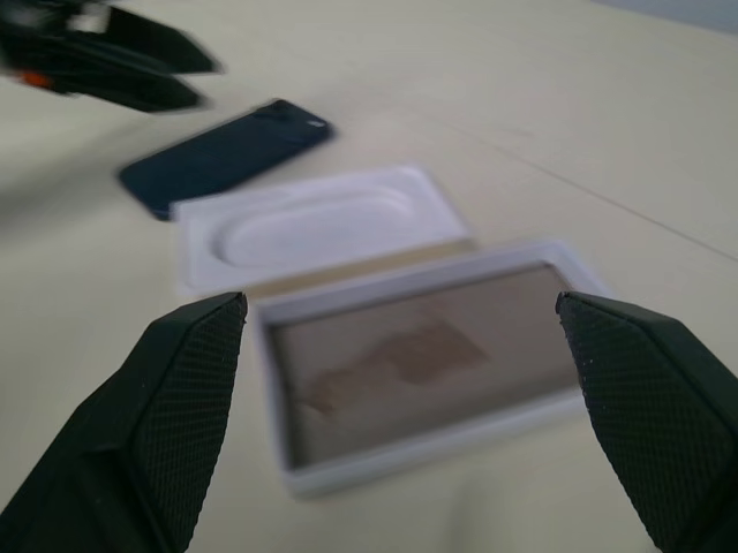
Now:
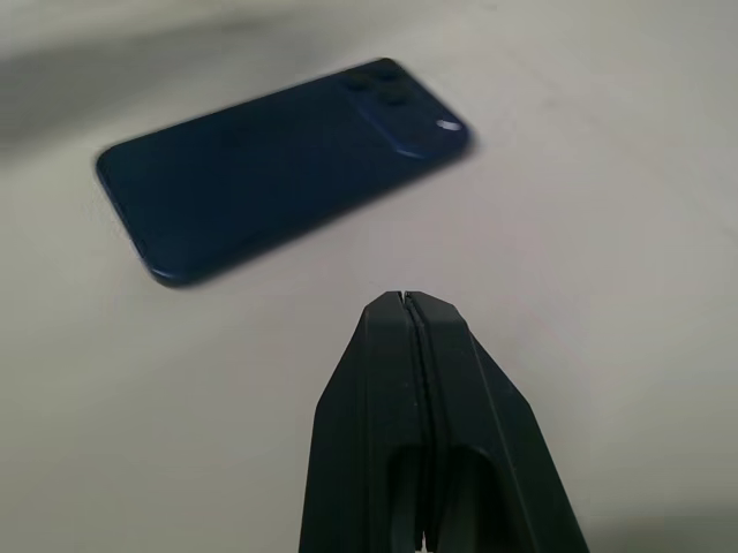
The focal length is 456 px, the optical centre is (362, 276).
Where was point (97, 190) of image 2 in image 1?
[122, 190]
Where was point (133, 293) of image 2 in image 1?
[149, 225]
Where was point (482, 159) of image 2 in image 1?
[338, 137]
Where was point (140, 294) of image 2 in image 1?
[152, 224]
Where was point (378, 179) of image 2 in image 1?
[276, 154]
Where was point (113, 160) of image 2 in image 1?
[129, 171]
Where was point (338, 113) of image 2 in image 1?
[251, 130]
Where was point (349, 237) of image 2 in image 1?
[263, 183]
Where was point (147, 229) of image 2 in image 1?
[152, 195]
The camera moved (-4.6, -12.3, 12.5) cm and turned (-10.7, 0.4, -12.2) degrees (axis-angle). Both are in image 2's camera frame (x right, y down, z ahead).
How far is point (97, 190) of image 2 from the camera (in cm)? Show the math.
Match in image 1: (122, 190)
Lens distortion: small
With the camera's turn undone = (122, 190) rotated by (10.7, -0.4, 12.2) degrees = (137, 43)
Disparity in y = 43 - 190 = -147 px
Pixels from centre = 43 - 276 = -233 px
Depth = (focal length * move down - pixels from centre * move ahead) / disparity = (456 * (-12.3) - (-233) * 12.5) / (-147) = (-5608.8 - (-2912.5)) / (-147) = -2696.3 / (-147) = 18.3 cm
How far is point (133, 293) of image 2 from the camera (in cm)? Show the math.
Match in image 1: (149, 225)
Lens distortion: small
With the camera's turn undone = (149, 225) rotated by (10.7, -0.4, 12.2) degrees = (160, 89)
Disparity in y = 89 - 293 = -204 px
Pixels from centre = 89 - 276 = -187 px
Depth = (focal length * move down - pixels from centre * move ahead) / disparity = (456 * (-12.3) - (-187) * 12.5) / (-204) = (-5608.8 - (-2337.5)) / (-204) = -3271.3 / (-204) = 16.0 cm
